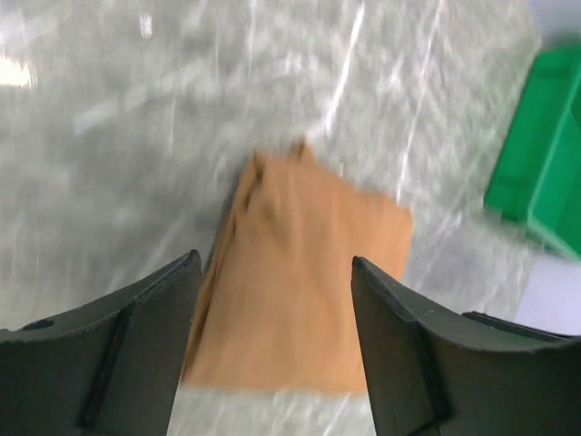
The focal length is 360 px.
> What is the distance between the camera and the cloth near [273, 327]?
It's 249 mm away.
> How far to the side of the end effector does the cloth lie?
About 5 mm left, I think.
